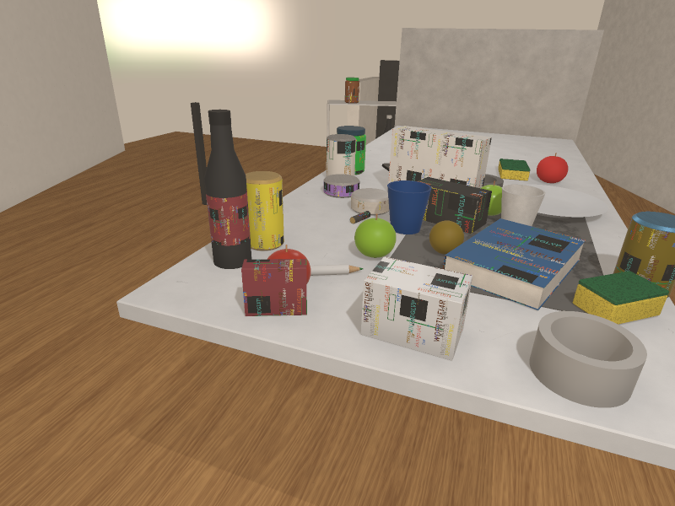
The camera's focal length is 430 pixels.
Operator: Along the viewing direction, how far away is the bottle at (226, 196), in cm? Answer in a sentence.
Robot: The distance between the camera and the bottle at (226, 196) comes out to 62.3 centimetres.
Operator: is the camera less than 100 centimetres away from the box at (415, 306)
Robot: Yep.
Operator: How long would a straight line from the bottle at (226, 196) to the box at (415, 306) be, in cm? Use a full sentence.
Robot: The real-world distance between the bottle at (226, 196) and the box at (415, 306) is approximately 31.7 centimetres.
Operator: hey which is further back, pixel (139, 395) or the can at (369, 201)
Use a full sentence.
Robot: In this photo, of pixel (139, 395) and the can at (369, 201), the more distant one is pixel (139, 395).
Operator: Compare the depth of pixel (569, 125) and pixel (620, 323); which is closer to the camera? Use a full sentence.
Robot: Of pixel (569, 125) and pixel (620, 323), the camera is closer to pixel (620, 323).
